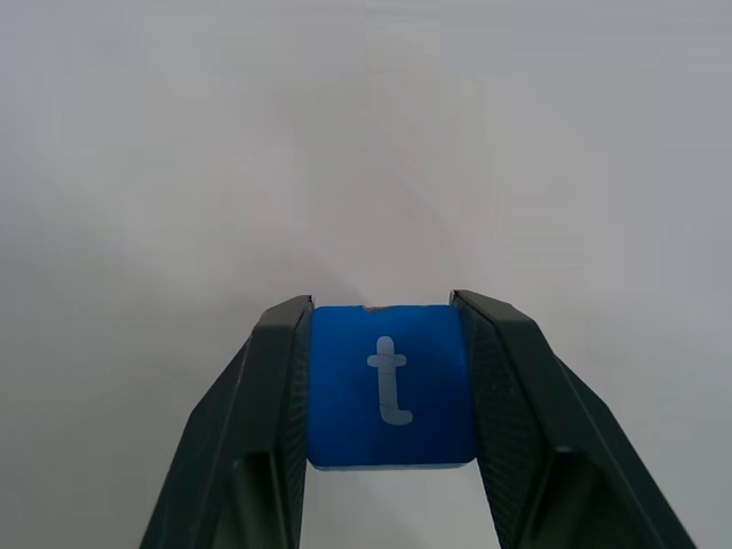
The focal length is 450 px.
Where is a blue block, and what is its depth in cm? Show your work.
Pixel: (367, 422)
Edges: (389, 308), (391, 465)
Apparent size = √((391 - 389)² + (465 - 308)²) = 157 px
Actual size ≈ 3.0 cm
Depth = focal length · actual size / apparent size = 450 · 3.0 / 157 = 8.6 cm
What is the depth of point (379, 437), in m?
0.082
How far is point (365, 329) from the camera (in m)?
0.092
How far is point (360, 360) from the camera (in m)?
0.089
